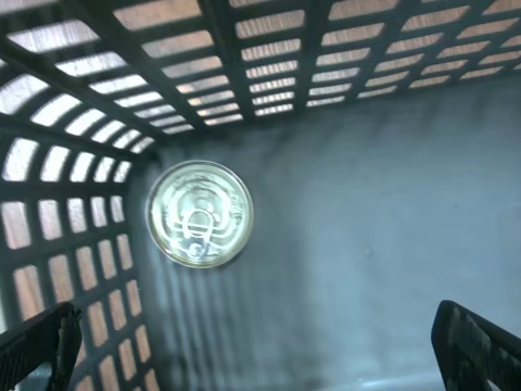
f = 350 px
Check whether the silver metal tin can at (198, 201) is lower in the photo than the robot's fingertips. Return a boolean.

false

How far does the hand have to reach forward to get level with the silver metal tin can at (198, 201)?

6.1 inches

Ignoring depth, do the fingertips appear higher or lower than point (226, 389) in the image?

higher

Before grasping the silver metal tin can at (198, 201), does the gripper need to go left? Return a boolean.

true

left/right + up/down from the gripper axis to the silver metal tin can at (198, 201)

1.7 inches left; 1.7 inches down

